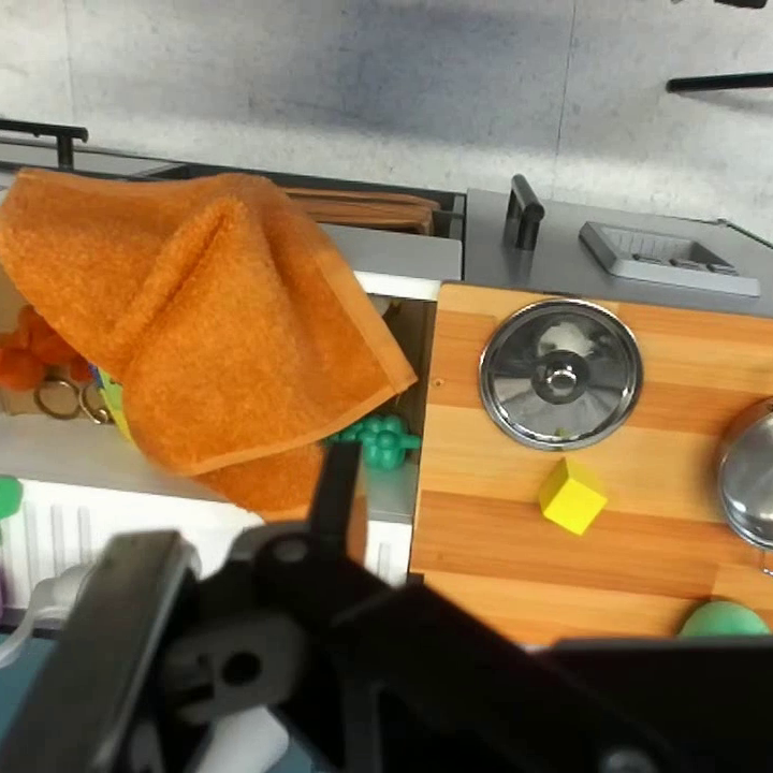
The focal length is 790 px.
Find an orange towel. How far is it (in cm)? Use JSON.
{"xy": [187, 277], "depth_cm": 46.0}
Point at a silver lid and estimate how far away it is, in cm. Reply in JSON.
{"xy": [559, 358], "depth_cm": 47.6}
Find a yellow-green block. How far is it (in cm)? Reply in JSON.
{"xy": [573, 500], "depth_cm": 49.0}
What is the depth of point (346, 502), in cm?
12.4
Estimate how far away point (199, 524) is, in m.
0.534
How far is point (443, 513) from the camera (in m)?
0.516
